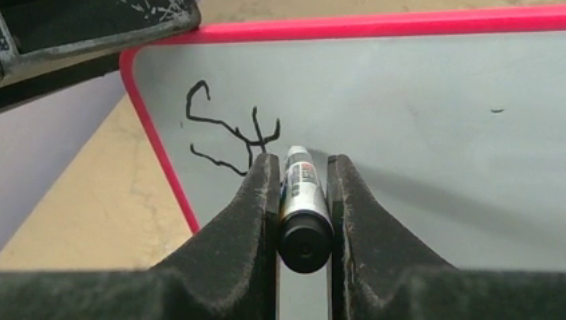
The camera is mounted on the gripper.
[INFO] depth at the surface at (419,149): 21 centimeters
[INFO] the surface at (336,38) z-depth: 20 centimeters
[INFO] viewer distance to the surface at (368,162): 23 centimeters
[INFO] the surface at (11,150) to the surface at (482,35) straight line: 57 centimeters
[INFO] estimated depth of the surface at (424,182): 22 centimeters
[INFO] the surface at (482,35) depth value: 18 centimeters
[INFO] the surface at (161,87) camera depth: 25 centimeters
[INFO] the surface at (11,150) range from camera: 63 centimeters
